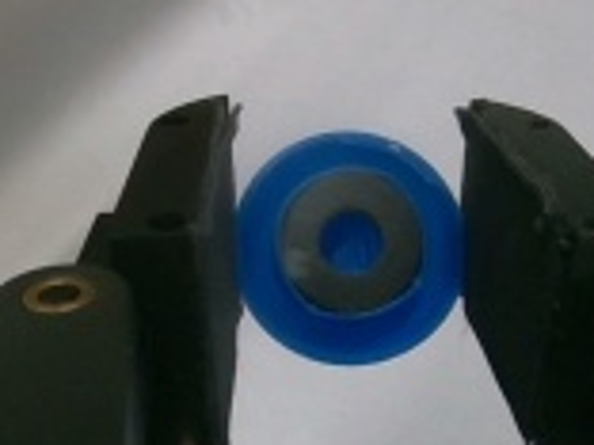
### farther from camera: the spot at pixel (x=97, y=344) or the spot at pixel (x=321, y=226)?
The spot at pixel (x=321, y=226)

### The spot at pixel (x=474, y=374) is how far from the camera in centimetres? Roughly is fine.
23 cm

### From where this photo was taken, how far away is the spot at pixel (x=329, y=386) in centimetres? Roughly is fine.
22 cm

